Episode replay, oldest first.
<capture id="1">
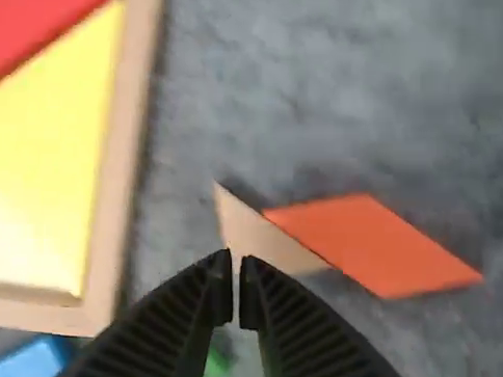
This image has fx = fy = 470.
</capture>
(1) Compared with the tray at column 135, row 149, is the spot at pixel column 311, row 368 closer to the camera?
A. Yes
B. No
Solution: A. Yes
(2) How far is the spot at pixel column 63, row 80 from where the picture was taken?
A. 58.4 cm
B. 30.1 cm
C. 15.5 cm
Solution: C. 15.5 cm
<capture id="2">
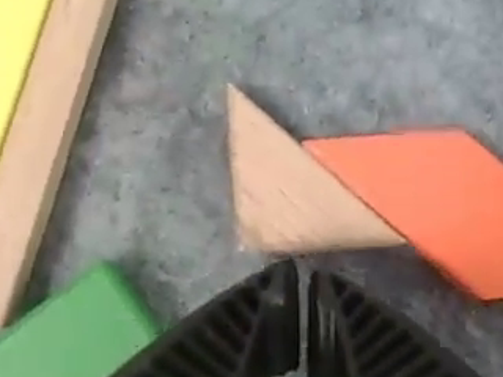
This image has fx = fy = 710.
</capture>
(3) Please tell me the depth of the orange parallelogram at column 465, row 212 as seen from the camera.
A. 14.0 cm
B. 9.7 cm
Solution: A. 14.0 cm
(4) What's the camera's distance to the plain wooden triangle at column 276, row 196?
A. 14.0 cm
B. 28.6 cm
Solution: A. 14.0 cm
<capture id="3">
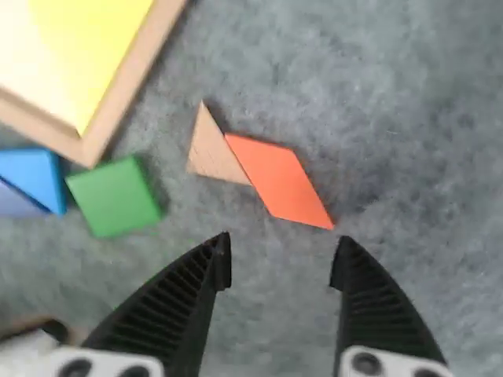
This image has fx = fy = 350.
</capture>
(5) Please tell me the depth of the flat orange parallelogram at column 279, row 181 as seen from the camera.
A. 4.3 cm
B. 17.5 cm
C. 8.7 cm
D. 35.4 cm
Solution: B. 17.5 cm
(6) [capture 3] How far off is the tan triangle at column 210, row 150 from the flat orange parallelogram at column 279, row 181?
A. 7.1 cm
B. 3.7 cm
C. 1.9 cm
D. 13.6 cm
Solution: B. 3.7 cm
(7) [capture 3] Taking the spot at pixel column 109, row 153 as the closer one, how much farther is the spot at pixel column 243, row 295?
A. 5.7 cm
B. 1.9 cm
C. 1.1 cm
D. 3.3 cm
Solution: D. 3.3 cm
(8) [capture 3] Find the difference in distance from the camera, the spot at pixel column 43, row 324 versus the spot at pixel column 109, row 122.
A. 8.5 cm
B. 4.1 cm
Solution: B. 4.1 cm
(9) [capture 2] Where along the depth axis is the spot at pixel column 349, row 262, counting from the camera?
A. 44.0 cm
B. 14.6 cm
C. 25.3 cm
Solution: B. 14.6 cm
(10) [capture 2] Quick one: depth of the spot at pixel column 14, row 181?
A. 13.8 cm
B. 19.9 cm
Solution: A. 13.8 cm
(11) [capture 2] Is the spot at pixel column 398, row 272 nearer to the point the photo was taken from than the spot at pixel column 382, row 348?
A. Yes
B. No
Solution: B. No
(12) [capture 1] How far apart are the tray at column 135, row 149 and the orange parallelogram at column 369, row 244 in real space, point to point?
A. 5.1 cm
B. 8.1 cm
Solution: B. 8.1 cm
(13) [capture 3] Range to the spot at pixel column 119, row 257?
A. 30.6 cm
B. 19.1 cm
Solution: B. 19.1 cm
